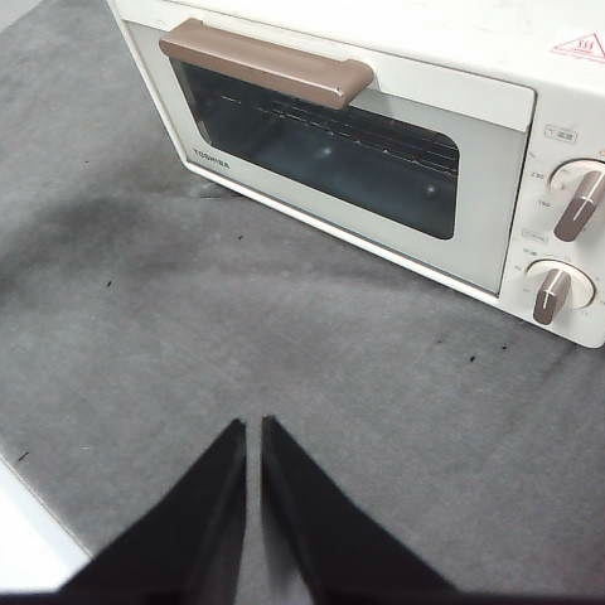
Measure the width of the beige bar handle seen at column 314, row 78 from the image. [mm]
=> 24 mm.
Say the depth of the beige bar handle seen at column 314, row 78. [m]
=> 0.295 m.
